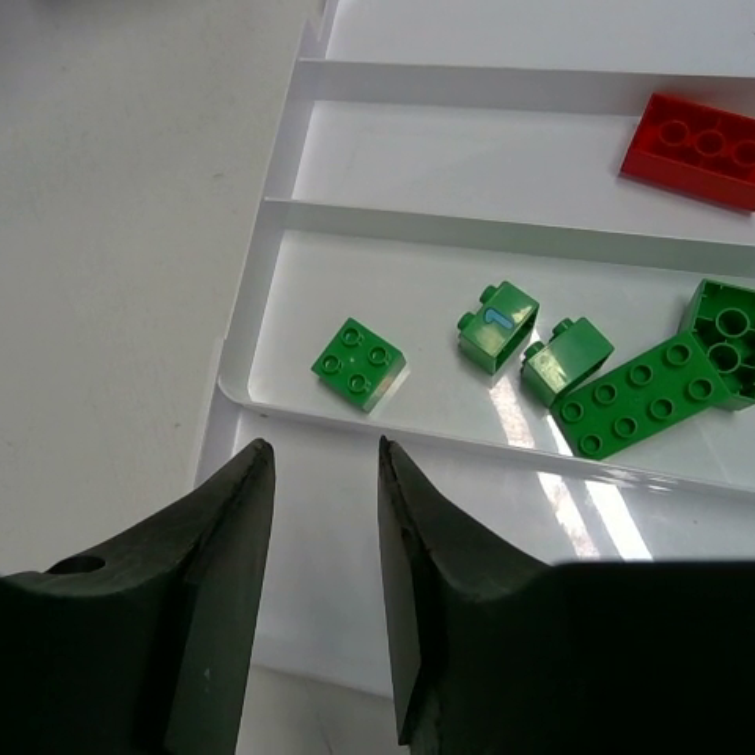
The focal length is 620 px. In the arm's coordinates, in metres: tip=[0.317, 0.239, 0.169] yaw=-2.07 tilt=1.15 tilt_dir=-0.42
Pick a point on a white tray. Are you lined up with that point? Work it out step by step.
White tray: at (272, 205)
Spot straight below the gripper: (394, 499)
Gap right in the picture ≈ -0.057 m
Gap up in the picture ≈ 0.144 m
Picture right, in the arm's axes = (cos(yaw), sin(yaw)) = (cos(-2.07), sin(-2.07)) = (-0.479, -0.878)
Picture up, in the arm's axes = (-sin(yaw), cos(yaw)) = (0.878, -0.479)
Move = gap right × picture right + gap up × picture up = -0.057 × (-0.479, -0.878) + 0.144 × (0.878, -0.479) = (0.154, -0.019) m
New position = tip + move = (0.317, 0.239) + (0.154, -0.019) = (0.471, 0.220) m
Distance to move = √(0.154² + (-0.019)²) = 0.155 m
Lined up (within 0.02 m)? 0.155 ≥ 0.02, so no
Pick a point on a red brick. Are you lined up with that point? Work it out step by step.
Red brick: at (708, 150)
Spot straight below the gripper: (394, 499)
Gap right in the picture ≈ 0.150 m
Gap up in the picture ≈ 0.156 m
Picture right, in the arm's axes = (cos(yaw), sin(yaw)) = (cos(-2.07), sin(-2.07)) = (-0.479, -0.878)
Picture up, in the arm's axes = (-sin(yaw), cos(yaw)) = (0.878, -0.479)
Move = gap right × picture right + gap up × picture up = 0.150 × (-0.479, -0.878) + 0.156 × (0.878, -0.479) = (0.065, -0.206) m
New position = tip + move = (0.317, 0.239) + (0.065, -0.206) = (0.382, 0.033) m
Distance to move = √(0.065² + (-0.206)²) = 0.216 m
Lined up (within 0.02 m)? 0.216 ≥ 0.02, so no
